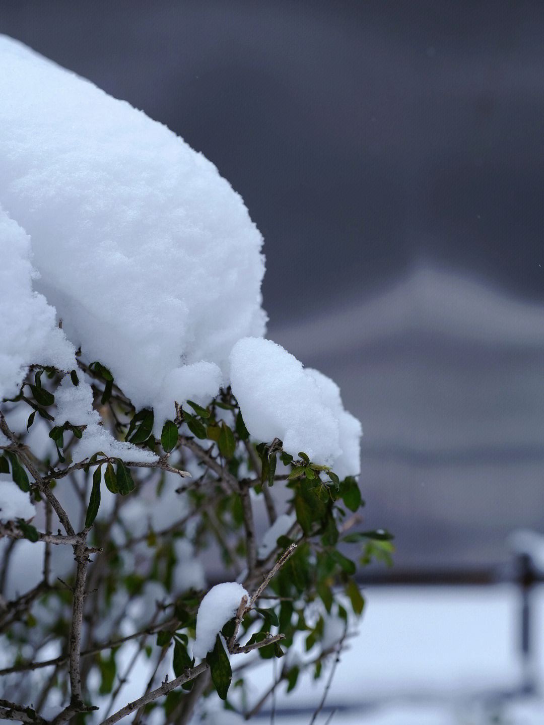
Would you say the twig at column 77, row 622 or the bare branch at column 248, row 528 is farther from the camera?
The bare branch.
Report the depth value at the spot at column 266, row 358. In cm, please.
The camera is 53.6cm from the spot at column 266, row 358.
Depth of the snow cap on bush at column 292, row 406 from the viewer (cm)?
52.8cm from the camera.
The snow clump on branch at column 216, row 614 is how far from the camera (cm)?
About 52.5cm from the camera.
nearer the camera? the spot at column 174, row 247 or the spot at column 12, row 584
The closer one is the spot at column 174, row 247.
If I'm looking through this camera, how far away is the green leaf at column 94, row 498 (cm)?
The depth is 52.1cm.
distance from camera to the spot at column 74, row 173 (cm)?
Depth: 53.8cm.
